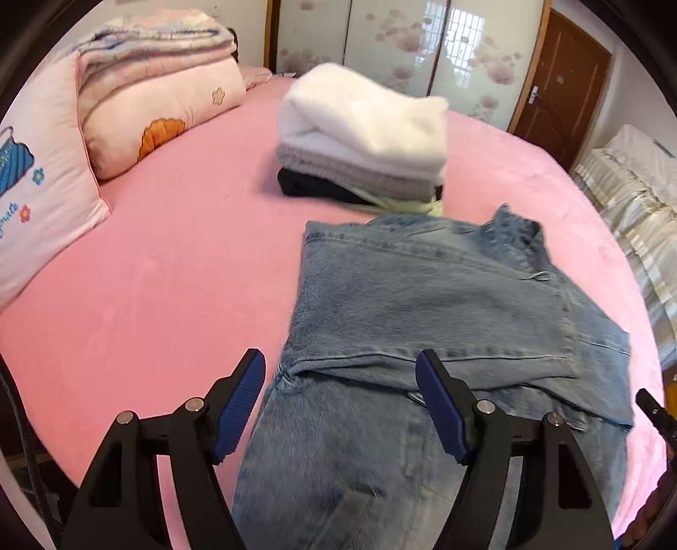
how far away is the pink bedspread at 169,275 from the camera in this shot The camera is 10.3 inches from the pink bedspread at 169,275.
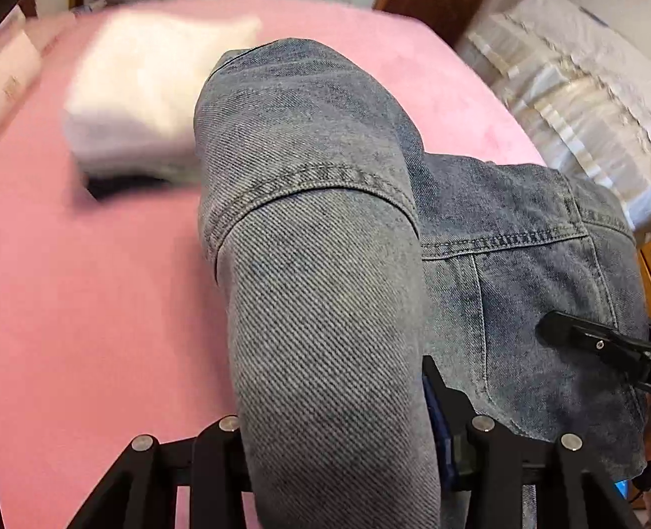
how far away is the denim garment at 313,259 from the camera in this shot The camera is 2.8 inches from the denim garment at 313,259.
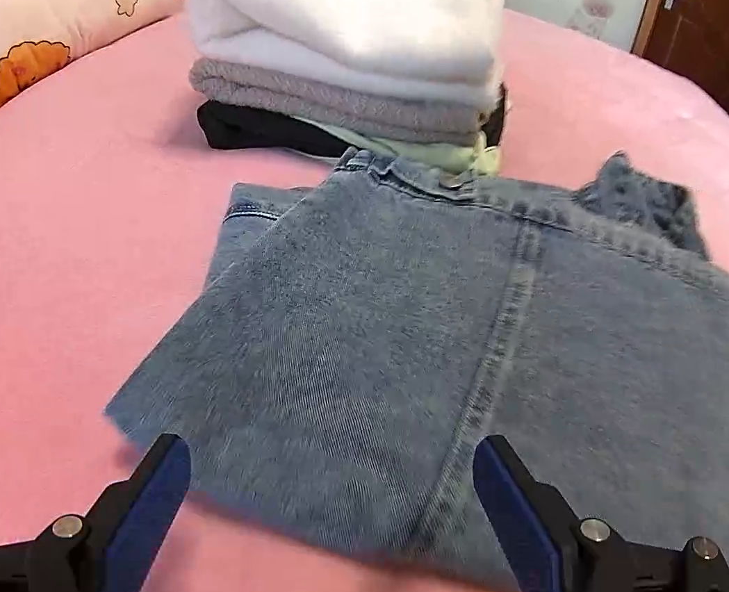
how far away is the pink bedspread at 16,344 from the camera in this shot The camera is 7.3 inches from the pink bedspread at 16,344.
